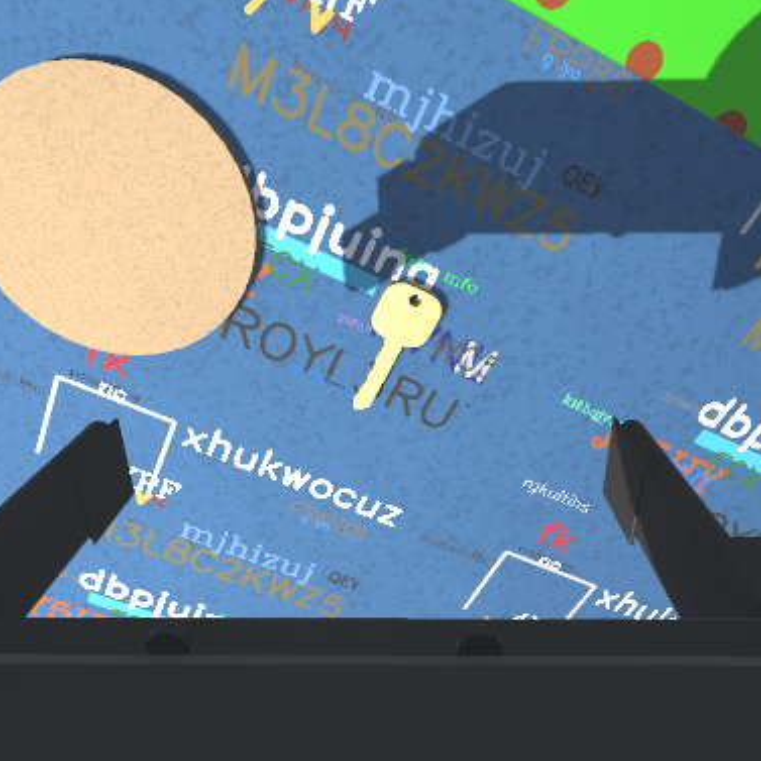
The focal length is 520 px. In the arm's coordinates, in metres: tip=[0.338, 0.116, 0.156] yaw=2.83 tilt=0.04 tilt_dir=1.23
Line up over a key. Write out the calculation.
Key: pixel (398, 332)
Where the gripper would land: (382, 333)
Offset right in the image ≈ 0.005 m
Offset up in the image ≈ 0.001 m
Image right, in the arm's axes = (cos(yaw), sin(yaw)) = (cos(2.83), sin(2.83)) = (-0.952, 0.307)
Image up, in the arm's axes = (-sin(yaw), cos(yaw)) = (-0.307, -0.952)
Move = offset right × image right + offset up × image up = 0.005 × (-0.952, 0.307) + 0.001 × (-0.307, -0.952) = (-0.005, 0.001) m
Goal = tip + move = (0.338, 0.116) + (-0.005, 0.001) = (0.333, 0.117) m
Length of the move = √((-0.005)² + 0.001²) = 0.005 m
Lined up to begin with (within 0.02 m)? 0.005 < 0.02, so yes
